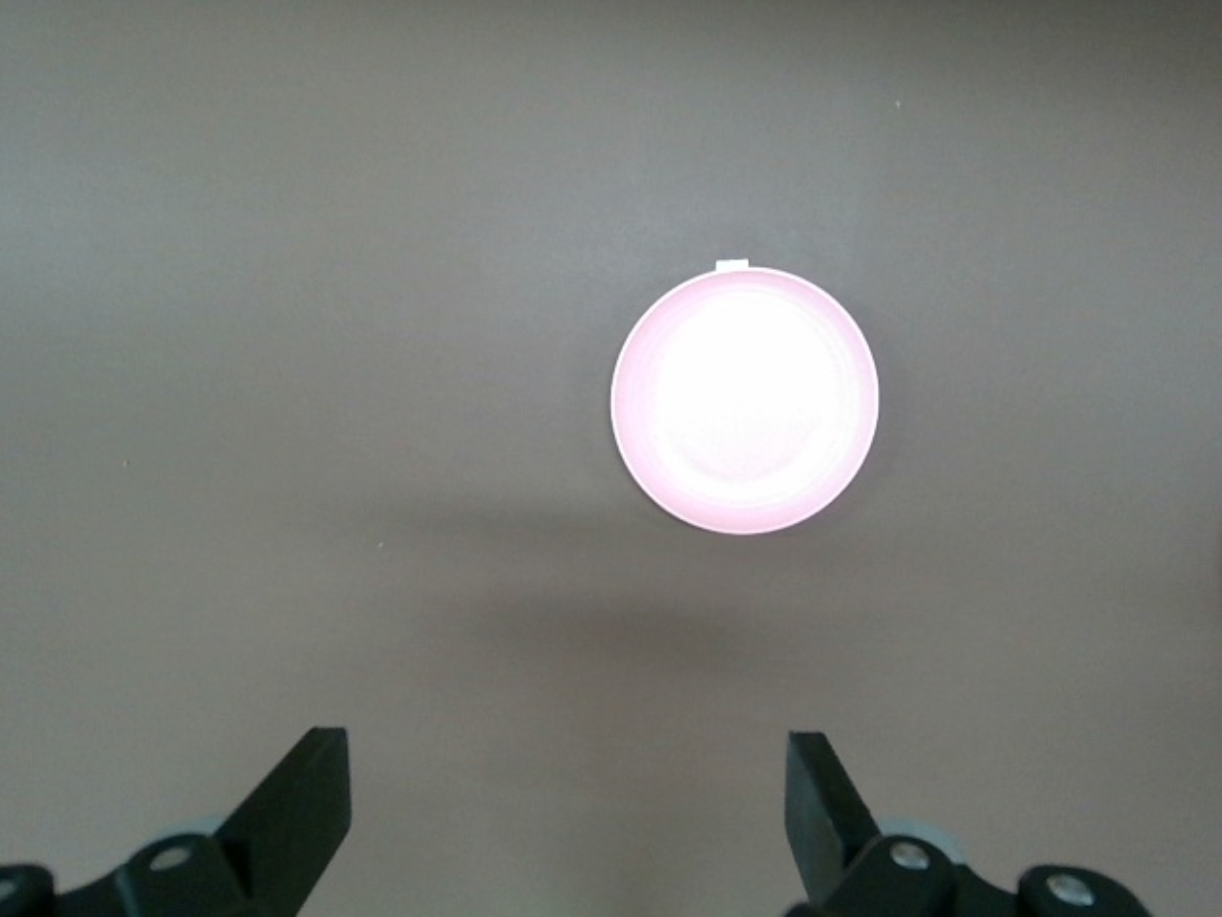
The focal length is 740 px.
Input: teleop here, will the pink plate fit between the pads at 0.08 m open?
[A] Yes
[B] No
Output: B
